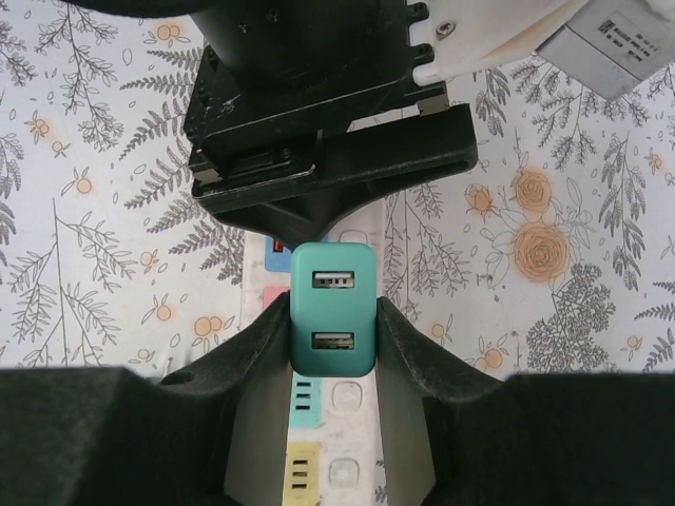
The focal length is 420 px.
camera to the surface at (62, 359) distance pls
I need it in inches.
9.4 inches.

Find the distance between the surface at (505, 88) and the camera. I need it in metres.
0.282 metres.

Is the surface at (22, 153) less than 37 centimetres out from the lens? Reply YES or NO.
YES.

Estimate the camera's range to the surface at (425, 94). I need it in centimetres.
11.9 centimetres.

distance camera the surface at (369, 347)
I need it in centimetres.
12.2 centimetres.

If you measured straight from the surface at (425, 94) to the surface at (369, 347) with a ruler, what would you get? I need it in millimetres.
75 millimetres.

